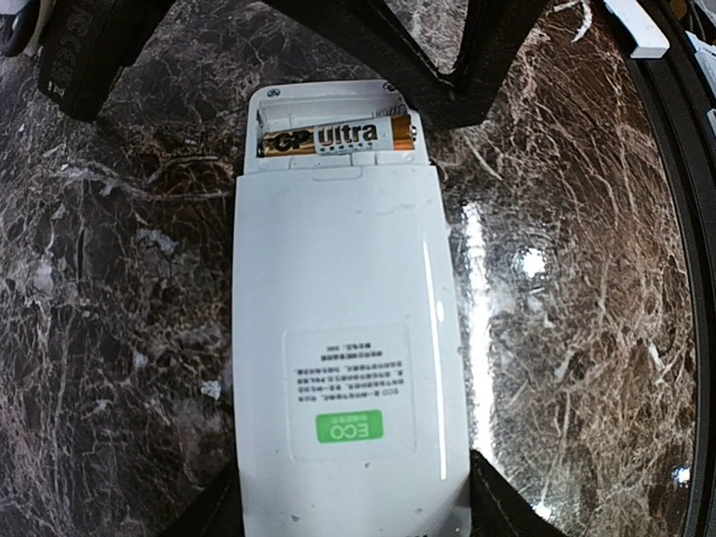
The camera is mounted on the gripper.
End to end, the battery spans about 4 centimeters.
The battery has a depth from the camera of 10 centimeters.
